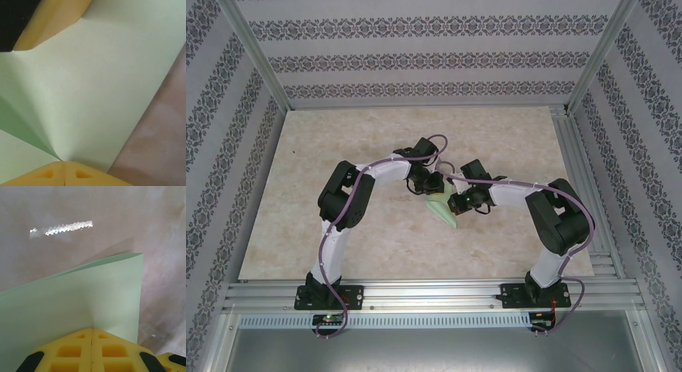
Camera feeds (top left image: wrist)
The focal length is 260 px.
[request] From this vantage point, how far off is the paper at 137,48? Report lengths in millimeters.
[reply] Approximately 86 mm
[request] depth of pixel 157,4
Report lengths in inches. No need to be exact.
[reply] Approximately 3 in
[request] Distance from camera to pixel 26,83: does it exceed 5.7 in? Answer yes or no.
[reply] No
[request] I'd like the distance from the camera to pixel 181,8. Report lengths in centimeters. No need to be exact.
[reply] Approximately 8 cm
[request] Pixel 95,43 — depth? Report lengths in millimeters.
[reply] Approximately 89 mm
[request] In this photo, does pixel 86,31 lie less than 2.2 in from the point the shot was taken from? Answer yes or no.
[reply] No
